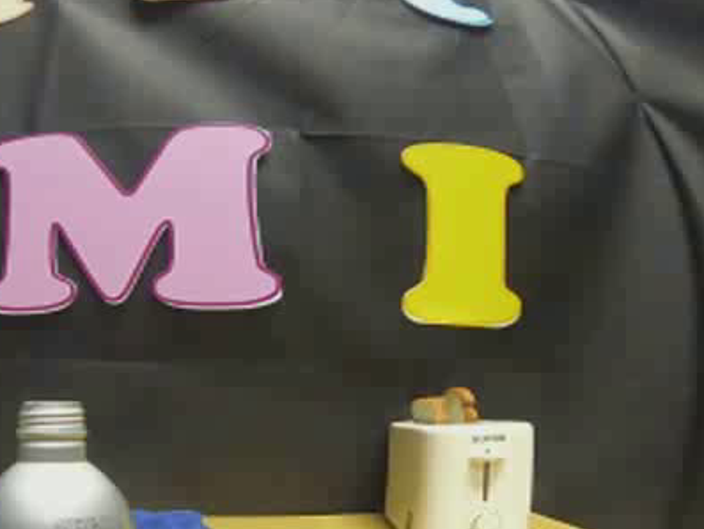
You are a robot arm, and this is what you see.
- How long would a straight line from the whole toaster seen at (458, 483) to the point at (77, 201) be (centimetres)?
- Around 55.2 centimetres, point to point.
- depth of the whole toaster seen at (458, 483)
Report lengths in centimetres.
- Close to 48.6 centimetres.
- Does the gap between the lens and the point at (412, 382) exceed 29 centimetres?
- Yes
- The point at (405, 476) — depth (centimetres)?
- About 55.6 centimetres from the camera.
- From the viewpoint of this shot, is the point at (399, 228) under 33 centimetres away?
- No
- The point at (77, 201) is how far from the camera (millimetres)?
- Close to 581 millimetres.
